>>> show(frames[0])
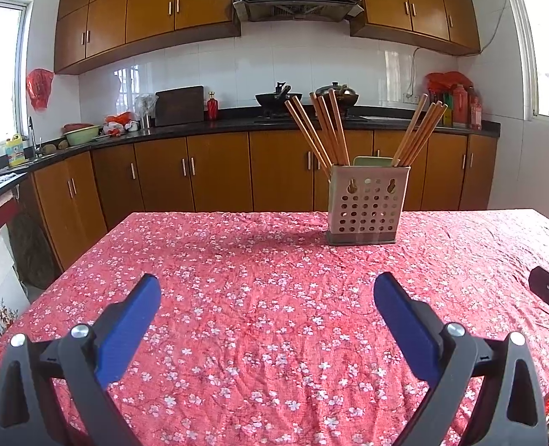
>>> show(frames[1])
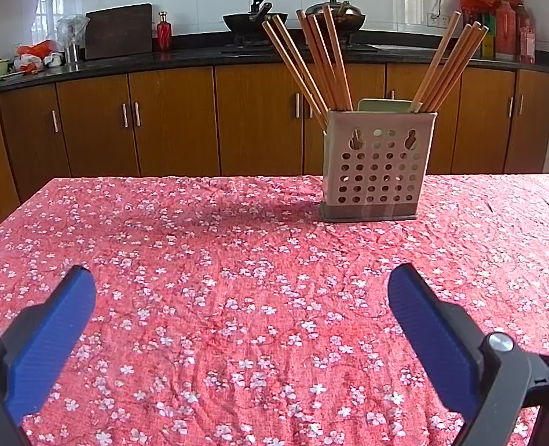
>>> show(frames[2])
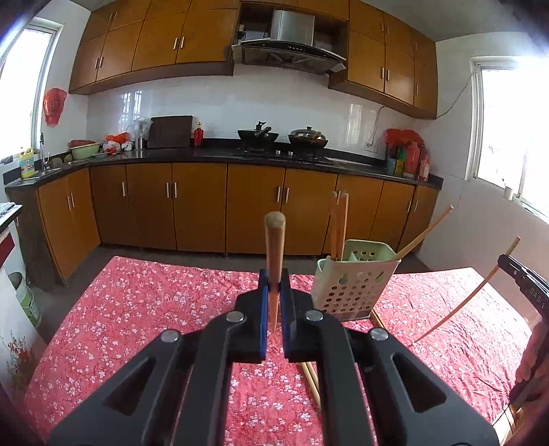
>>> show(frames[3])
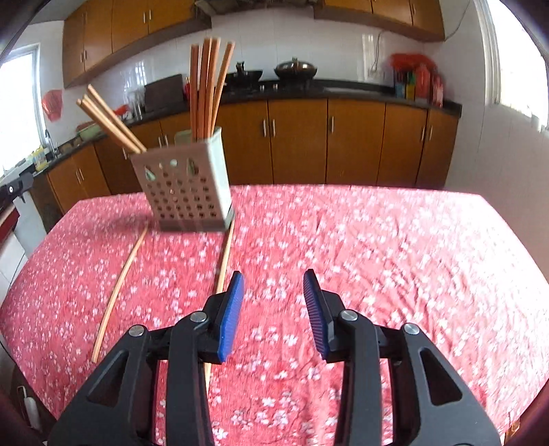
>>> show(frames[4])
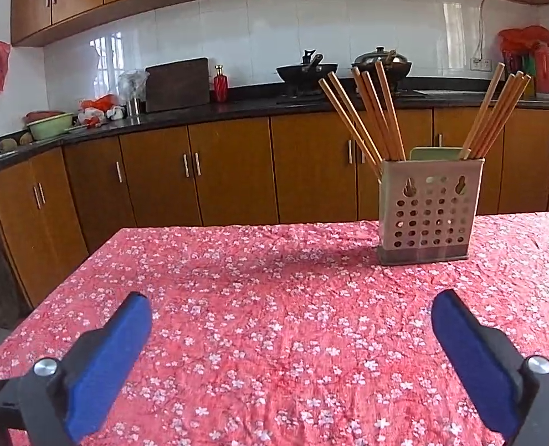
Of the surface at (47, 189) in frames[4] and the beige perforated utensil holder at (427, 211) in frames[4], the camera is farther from the surface at (47, 189) in frames[4].
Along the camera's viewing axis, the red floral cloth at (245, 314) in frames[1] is 0.31 meters out.
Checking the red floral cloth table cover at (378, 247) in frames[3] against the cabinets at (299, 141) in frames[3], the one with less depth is the red floral cloth table cover.
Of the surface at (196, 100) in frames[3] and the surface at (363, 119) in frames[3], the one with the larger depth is the surface at (363, 119) in frames[3].
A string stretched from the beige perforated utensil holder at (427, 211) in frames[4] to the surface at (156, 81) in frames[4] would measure 1.97 meters.
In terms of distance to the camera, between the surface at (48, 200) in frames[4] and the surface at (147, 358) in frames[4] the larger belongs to the surface at (48, 200) in frames[4].
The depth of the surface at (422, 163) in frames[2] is 1.59 meters.
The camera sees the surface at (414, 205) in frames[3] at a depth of 0.35 meters.
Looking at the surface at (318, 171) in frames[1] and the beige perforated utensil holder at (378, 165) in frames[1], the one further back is the surface at (318, 171) in frames[1].
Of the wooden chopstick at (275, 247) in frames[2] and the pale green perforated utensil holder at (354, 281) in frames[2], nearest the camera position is the wooden chopstick.
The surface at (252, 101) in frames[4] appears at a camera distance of 1.73 meters.
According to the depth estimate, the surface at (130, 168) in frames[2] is 1.21 meters from the camera.
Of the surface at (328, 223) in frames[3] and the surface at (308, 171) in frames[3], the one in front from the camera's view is the surface at (328, 223) in frames[3].
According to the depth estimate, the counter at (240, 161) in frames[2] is 1.32 meters from the camera.
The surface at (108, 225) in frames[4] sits 1.76 meters from the camera.
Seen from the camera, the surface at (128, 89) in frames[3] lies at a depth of 1.47 meters.
